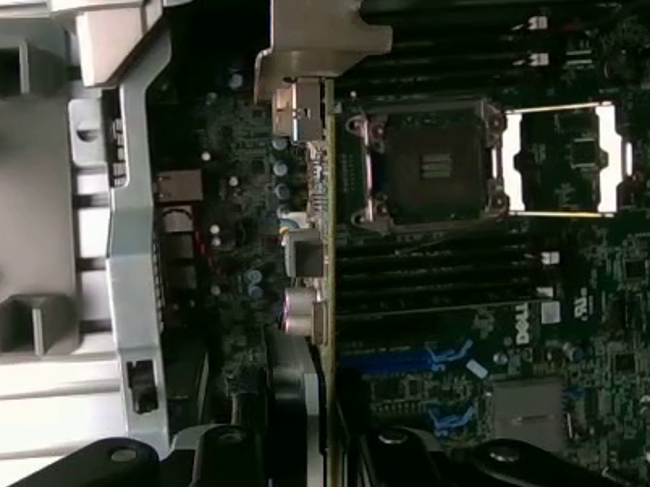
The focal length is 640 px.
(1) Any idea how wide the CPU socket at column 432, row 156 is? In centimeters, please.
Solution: Around 8.1 centimeters.
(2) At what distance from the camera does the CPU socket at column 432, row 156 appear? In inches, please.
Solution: Around 14.9 inches.
